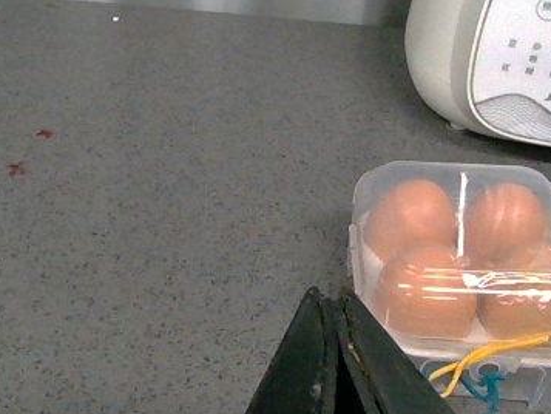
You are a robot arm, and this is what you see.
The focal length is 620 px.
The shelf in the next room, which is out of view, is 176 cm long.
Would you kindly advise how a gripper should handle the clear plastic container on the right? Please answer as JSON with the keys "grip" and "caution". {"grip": "gentle and steady, keeping it level", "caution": "avoid squeezing or dropping it, as the contents are fragile"}
Estimate how far from the lens pixel (43, 20) is. Roughly is fine. Reply in plain English. Somewhere near 63 cm.
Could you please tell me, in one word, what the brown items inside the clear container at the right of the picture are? Eggs
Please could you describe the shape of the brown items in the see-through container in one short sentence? They are rounded and oval.
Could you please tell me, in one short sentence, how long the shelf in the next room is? The shelf in the next room is 176 cm long.
